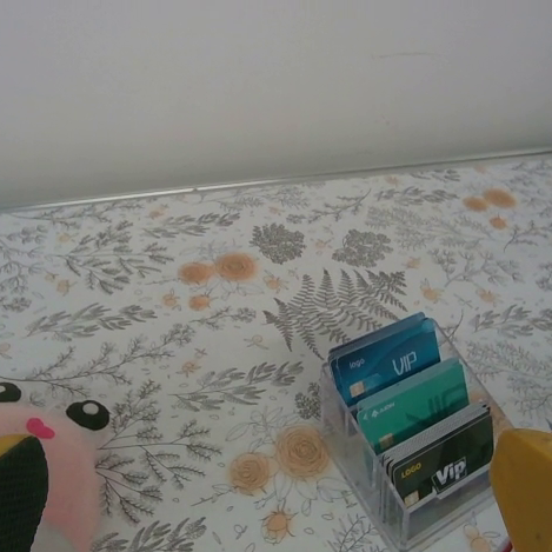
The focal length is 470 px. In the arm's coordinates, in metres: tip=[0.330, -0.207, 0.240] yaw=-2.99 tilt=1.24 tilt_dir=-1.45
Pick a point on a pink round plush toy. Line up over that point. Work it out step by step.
Pink round plush toy: at (67, 529)
Going straight down, the gripper lands: below the picture
Error right in the picture ~ -0.091 m
Error up in the picture ~ 0.039 m
Picture right, in the arm's axes = (cos(yaw), sin(yaw)) = (cos(-2.99), sin(-2.99)) = (-0.989, -0.151)
Picture up, in the arm's axes = (-sin(yaw), cos(yaw)) = (0.151, -0.989)
Move = error right * picture right + error up * picture up = -0.091 * (-0.989, -0.151) + 0.039 * (0.151, -0.989) = (0.096, -0.025) m
Goal = tip + move = (0.330, -0.207) + (0.096, -0.025) = (0.426, -0.232) m
Distance to move = sqrt(0.096**2 + (-0.025)**2) = 0.099 m
Lined up before the move (within 0.02 m)? 0.099 >= 0.02, so no
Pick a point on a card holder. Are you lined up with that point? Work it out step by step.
Card holder: at (412, 529)
Going straight down, the gripper lands: below the picture
Error right in the picture ~ 0.107 m
Error up in the picture ~ 0.056 m
Picture right, in the arm's axes = (cos(yaw), sin(yaw)) = (cos(-2.99), sin(-2.99)) = (-0.989, -0.151)
Picture up, in the arm's axes = (-sin(yaw), cos(yaw)) = (0.151, -0.989)
Move = error right * picture right + error up * picture up = 0.107 * (-0.989, -0.151) + 0.056 * (0.151, -0.989) = (-0.097, -0.072) m
Goal = tip + move = (0.330, -0.207) + (-0.097, -0.072) = (0.233, -0.279) m
Distance to move = sqrt((-0.097)**2 + (-0.072)**2) = 0.121 m
Lined up (within 0.02 m)? 0.121 >= 0.02, so no
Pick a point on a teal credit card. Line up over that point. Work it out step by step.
Teal credit card: at (397, 412)
Going straight down, the gripper lands: below the picture
Error right in the picture ~ 0.100 m
Error up in the picture ~ 0.116 m
Picture right, in the arm's axes = (cos(yaw), sin(yaw)) = (cos(-2.99), sin(-2.99)) = (-0.989, -0.151)
Picture up, in the arm's axes = (-sin(yaw), cos(yaw)) = (0.151, -0.989)
Move = error right * picture right + error up * picture up = 0.100 * (-0.989, -0.151) + 0.116 * (0.151, -0.989) = (-0.081, -0.130) m
Goal = tip + move = (0.330, -0.207) + (-0.081, -0.130) = (0.249, -0.337) m
Distance to move = sqrt((-0.081)**2 + (-0.130)**2) = 0.153 m
Lined up before the move (within 0.02 m)? 0.153 >= 0.02, so no
